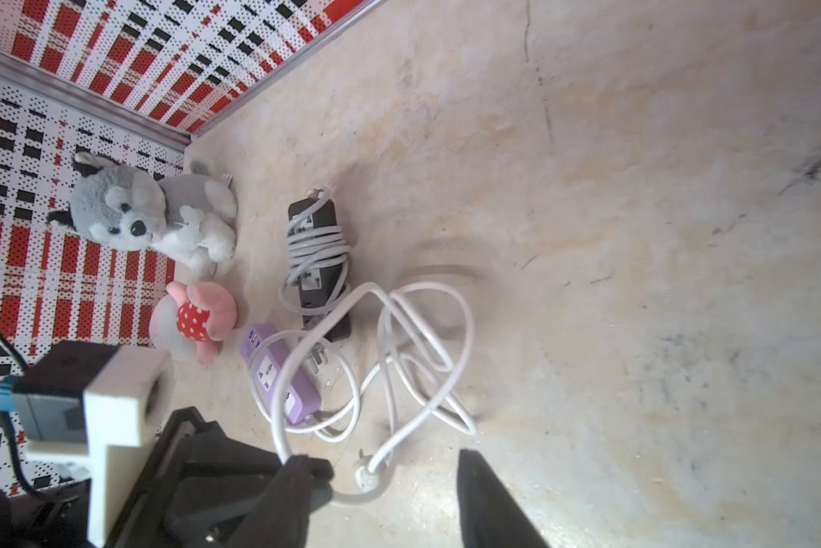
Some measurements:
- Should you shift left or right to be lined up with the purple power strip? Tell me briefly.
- The purple power strip? left.
